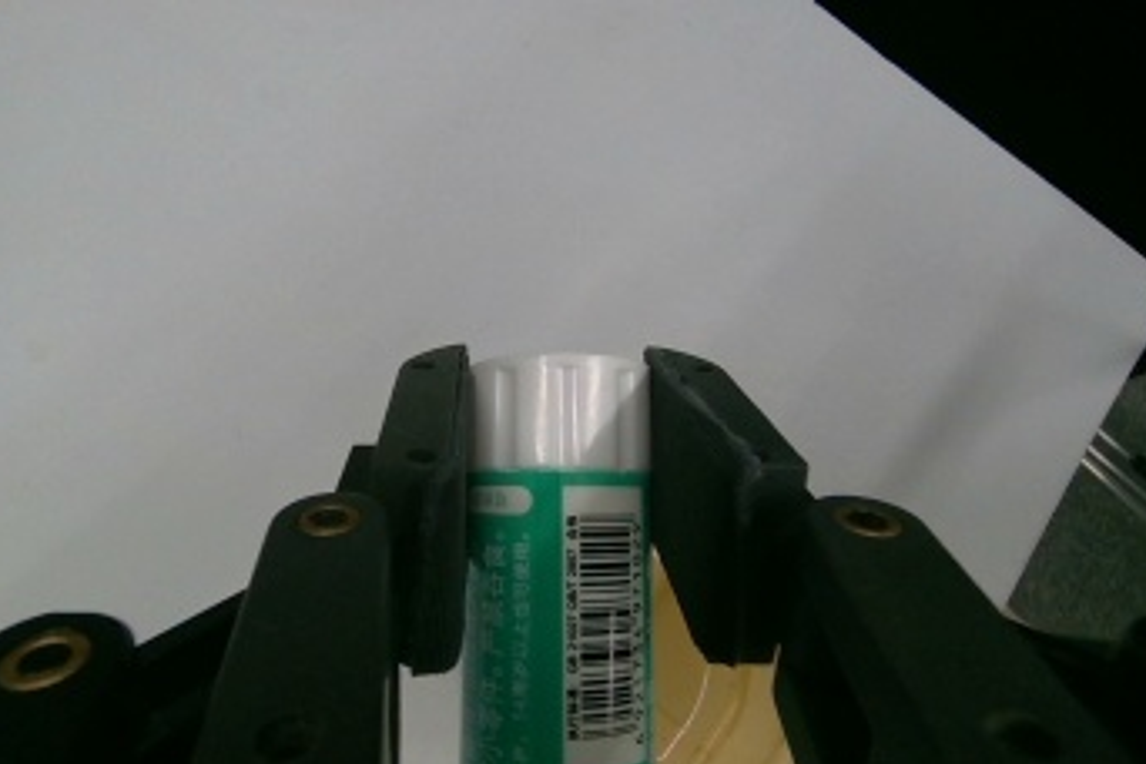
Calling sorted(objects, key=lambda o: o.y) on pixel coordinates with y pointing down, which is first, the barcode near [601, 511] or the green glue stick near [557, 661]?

the barcode

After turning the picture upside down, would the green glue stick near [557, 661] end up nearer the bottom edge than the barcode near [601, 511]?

no

